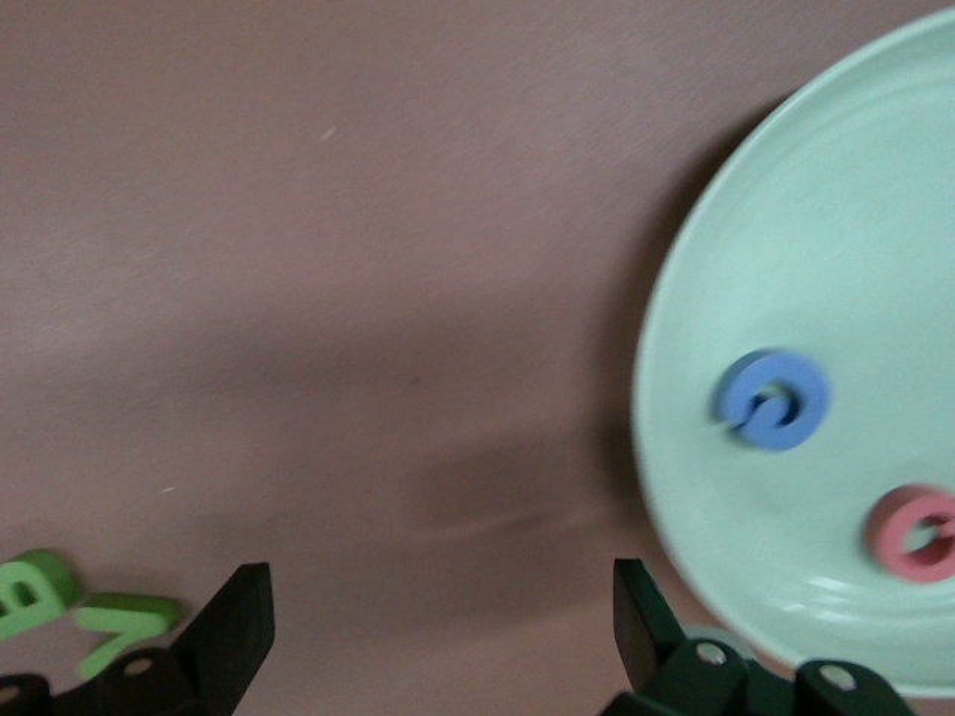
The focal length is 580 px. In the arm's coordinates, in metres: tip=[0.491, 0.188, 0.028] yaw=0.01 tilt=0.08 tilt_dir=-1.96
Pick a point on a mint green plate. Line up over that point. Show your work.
Mint green plate: pixel (813, 249)
Going straight down, the gripper lands at: (451, 517)
Offset right in the image ≈ 0.113 m
Offset up in the image ≈ 0.088 m
Image right, in the arm's axes = (cos(yaw), sin(yaw)) = (cos(0.01), sin(0.01)) = (1.000, 0.010)
Image up, in the arm's axes = (-sin(yaw), cos(yaw)) = (-0.010, 1.000)
Move = offset right · image right + offset up · image up = 0.113 · (1.000, 0.010) + 0.088 · (-0.010, 1.000) = (0.112, 0.089) m
New position = tip + move = (0.491, 0.188) + (0.112, 0.089) = (0.603, 0.277) m
Distance to move = √(0.112² + 0.089²) = 0.143 m
Lined up to begin with (within 0.02 m)? 0.143 ≥ 0.02, so no
